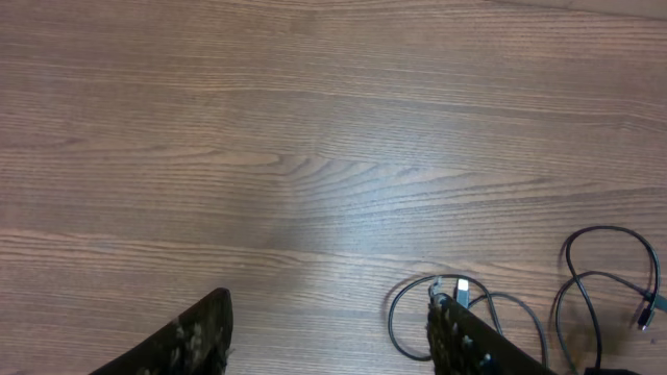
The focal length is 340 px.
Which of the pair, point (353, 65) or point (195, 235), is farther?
point (353, 65)

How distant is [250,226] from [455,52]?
1.225 feet

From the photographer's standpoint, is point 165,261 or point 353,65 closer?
point 165,261

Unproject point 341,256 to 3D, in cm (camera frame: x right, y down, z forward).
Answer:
(0.8, 8.9, 43.9)

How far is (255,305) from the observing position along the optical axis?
16.76 inches

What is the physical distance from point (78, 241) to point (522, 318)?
0.580 m

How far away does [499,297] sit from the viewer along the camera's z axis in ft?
1.461

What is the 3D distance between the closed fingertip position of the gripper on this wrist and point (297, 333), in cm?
36.5

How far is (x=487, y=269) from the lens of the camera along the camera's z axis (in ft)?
1.471

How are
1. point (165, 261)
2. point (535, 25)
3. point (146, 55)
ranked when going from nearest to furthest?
point (165, 261) → point (146, 55) → point (535, 25)

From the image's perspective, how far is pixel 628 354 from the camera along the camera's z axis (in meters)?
0.447

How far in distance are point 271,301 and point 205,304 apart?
14.52 inches

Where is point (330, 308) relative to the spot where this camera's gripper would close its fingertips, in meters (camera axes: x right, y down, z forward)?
(-0.004, 0.120, 0.336)

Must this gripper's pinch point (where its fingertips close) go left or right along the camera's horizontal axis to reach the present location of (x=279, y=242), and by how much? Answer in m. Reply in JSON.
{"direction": "left", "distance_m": 0.070}

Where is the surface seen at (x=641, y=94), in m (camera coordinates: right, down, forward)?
(0.448, -0.137, 0.489)

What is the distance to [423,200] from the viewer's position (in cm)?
45.3

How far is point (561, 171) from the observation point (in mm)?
469

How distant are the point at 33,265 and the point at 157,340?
0.491 m

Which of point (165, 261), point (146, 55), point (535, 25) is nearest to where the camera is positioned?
point (165, 261)

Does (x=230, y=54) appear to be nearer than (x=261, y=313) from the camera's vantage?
No

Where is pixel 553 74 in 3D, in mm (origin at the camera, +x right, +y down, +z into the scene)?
(317, -165, 485)

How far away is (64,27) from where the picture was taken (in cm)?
44.9

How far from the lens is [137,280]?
0.420 metres

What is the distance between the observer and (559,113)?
1.571 feet

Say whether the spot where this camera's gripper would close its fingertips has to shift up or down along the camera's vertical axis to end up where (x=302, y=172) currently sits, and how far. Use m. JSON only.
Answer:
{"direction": "up", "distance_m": 0.055}

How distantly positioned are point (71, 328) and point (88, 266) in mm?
76

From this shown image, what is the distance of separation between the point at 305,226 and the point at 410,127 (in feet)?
0.638
